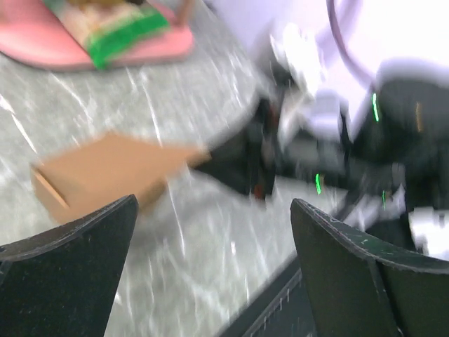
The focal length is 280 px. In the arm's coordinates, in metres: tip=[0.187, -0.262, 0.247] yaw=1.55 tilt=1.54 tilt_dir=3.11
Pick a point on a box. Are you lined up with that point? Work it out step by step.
Box: pixel (75, 182)
Where the gripper would land, going straight down: (124, 296)
Offset right in the picture: about -0.082 m
Offset up in the picture: about 0.069 m
Picture right, in the arm's axes = (cos(yaw), sin(yaw)) = (cos(1.55), sin(1.55)) = (0.021, 1.000)
Picture up, in the arm's axes = (-sin(yaw), cos(yaw)) = (-1.000, 0.021)
Move = offset right * picture right + offset up * picture up = -0.082 * (0.021, 1.000) + 0.069 * (-1.000, 0.021) = (-0.071, -0.081) m
Goal = tip + move = (0.187, -0.262) + (-0.071, -0.081) = (0.116, -0.343) m
Distance to move = sqrt((-0.071)^2 + (-0.081)^2) = 0.108 m
Lined up (within 0.02 m)? 0.108 >= 0.02, so no
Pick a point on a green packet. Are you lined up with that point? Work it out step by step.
Green packet: pixel (106, 31)
Where the gripper would land, going straight down: (124, 296)
Offset right in the picture: about -0.130 m
Offset up in the picture: about 0.366 m
Picture right, in the arm's axes = (cos(yaw), sin(yaw)) = (cos(1.55), sin(1.55)) = (0.021, 1.000)
Picture up, in the arm's axes = (-sin(yaw), cos(yaw)) = (-1.000, 0.021)
Move = offset right * picture right + offset up * picture up = -0.130 * (0.021, 1.000) + 0.366 * (-1.000, 0.021) = (-0.369, -0.122) m
Goal = tip + move = (0.187, -0.262) + (-0.369, -0.122) = (-0.182, -0.384) m
Distance to move = sqrt((-0.369)^2 + (-0.122)^2) = 0.389 m
Lined up (within 0.02 m)? 0.389 >= 0.02, so no
